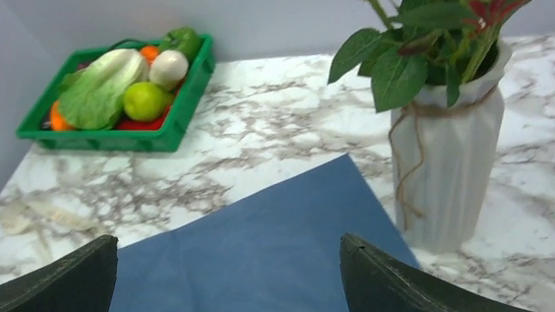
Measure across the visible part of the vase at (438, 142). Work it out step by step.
True size ≈ 8.2 cm
Endpoints: (389, 136), (495, 150)
Size in pixels = √((495 − 389)² + (150 − 136)²) = 107 px
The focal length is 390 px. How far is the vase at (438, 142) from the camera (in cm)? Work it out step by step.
Depth = focal length × true size ÷ size in pixels = 390 × 8.2 ÷ 107 = 29.9 cm
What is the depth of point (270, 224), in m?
0.518
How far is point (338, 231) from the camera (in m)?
0.479
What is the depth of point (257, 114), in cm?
64.4
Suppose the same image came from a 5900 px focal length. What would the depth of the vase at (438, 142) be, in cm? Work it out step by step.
Depth = focal length × true size ÷ size in pixels = 5900 × 8.2 ÷ 107 = 452.1 cm
